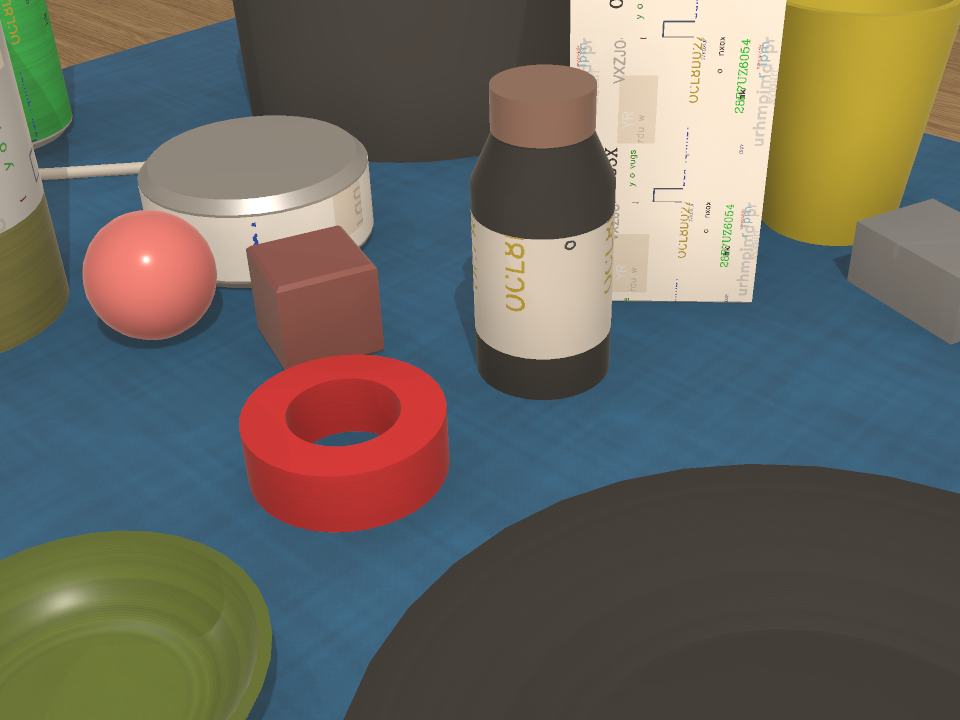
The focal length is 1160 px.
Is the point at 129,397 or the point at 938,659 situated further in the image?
the point at 129,397

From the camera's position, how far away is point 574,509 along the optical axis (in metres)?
0.285

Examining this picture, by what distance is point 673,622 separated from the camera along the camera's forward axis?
0.886 feet

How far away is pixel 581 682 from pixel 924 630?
0.263 ft

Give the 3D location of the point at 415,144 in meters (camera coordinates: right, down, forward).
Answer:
(-0.028, -0.093, 0.503)

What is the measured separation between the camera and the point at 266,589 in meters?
0.292

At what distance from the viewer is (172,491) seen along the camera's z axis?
12.80 inches

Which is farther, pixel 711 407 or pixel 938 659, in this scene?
pixel 711 407

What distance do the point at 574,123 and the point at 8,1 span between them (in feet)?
0.992

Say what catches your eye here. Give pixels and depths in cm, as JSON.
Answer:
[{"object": "ball", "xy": [149, 275], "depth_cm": 36.5}, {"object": "cube", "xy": [316, 296], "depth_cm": 35.9}]

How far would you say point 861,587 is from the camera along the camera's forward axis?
27.4 cm

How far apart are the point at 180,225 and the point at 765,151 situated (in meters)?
0.189

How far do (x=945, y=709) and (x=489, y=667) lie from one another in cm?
9.8

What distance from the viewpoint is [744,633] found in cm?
27.0

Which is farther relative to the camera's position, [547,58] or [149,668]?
[547,58]

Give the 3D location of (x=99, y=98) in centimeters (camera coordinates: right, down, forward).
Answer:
(-19.1, -13.1, 58.5)

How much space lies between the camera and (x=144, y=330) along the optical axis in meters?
0.375

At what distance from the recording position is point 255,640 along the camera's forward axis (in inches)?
10.05
